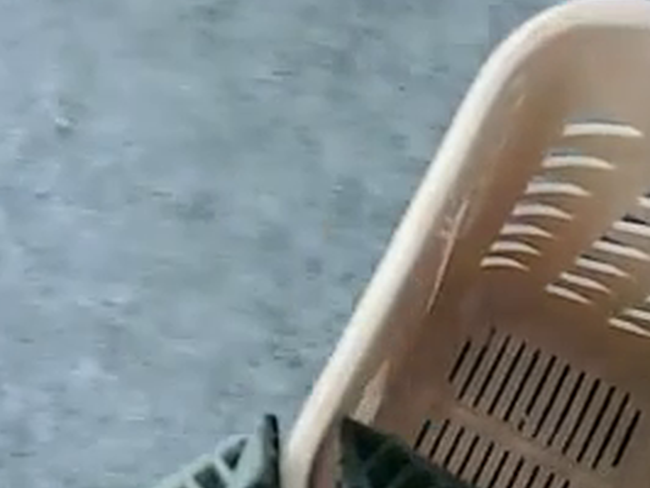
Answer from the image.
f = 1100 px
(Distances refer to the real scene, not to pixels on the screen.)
**I'd like to know the distance between the point at column 507, row 352 and the point at column 20, row 111.**
0.134 meters

**If I'm looking through this camera, how far away is the point at column 507, row 352?**
0.256 meters

**Estimate depth: the point at column 382, row 154.**
0.280 meters

**How much distance lies between the point at column 382, row 154 and the point at column 47, row 37, point to point?**
0.088 meters

